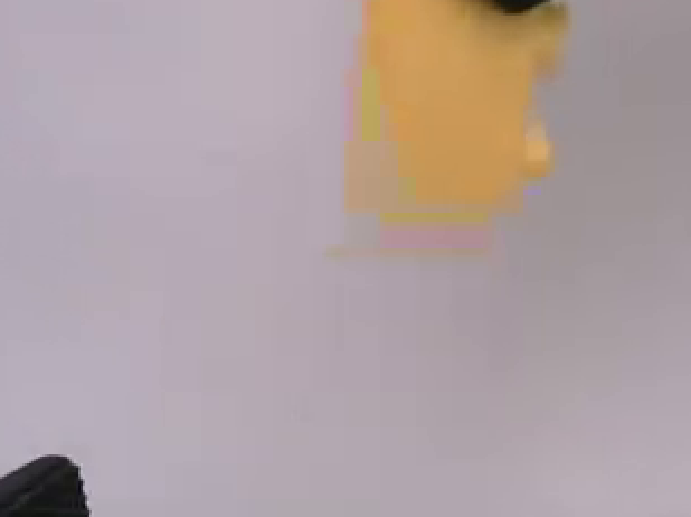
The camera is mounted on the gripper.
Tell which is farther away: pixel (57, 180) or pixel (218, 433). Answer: pixel (57, 180)
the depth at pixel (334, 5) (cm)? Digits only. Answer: 33.4
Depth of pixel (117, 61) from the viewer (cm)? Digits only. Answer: 34.4
